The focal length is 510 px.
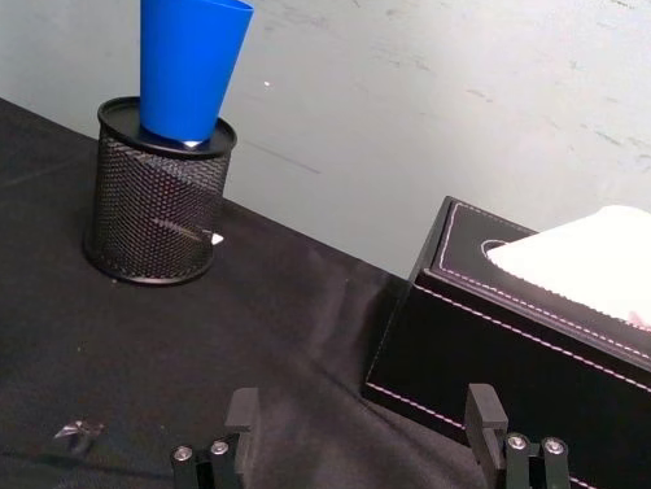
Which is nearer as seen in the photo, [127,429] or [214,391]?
[127,429]

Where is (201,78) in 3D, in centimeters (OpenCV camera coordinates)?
(-6.9, -9.2, 28.2)

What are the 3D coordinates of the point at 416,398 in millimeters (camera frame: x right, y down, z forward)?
(52, 89, 294)

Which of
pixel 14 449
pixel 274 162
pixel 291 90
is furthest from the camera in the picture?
pixel 274 162

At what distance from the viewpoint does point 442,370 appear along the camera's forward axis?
0.280 metres

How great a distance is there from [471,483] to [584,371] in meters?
0.083

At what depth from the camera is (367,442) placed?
0.273m

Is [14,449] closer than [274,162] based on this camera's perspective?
Yes

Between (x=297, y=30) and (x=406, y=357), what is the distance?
0.499 m

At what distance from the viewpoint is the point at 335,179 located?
2.323 ft

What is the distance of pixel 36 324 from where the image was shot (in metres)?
0.275

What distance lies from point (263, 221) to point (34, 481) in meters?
0.275

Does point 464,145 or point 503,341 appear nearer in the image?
point 503,341

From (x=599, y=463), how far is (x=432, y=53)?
476mm

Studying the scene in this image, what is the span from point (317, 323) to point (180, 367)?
0.102m

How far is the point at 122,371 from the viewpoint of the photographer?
265 mm

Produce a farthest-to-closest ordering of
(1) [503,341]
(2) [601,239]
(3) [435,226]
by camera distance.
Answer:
1. (3) [435,226]
2. (2) [601,239]
3. (1) [503,341]

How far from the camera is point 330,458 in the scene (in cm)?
25.7

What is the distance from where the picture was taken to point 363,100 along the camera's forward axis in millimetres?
651

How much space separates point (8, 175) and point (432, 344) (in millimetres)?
339

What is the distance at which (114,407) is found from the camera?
245mm

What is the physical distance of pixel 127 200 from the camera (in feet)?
0.988

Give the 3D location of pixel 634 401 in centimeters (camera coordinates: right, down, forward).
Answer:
(15.3, 7.8, 25.1)
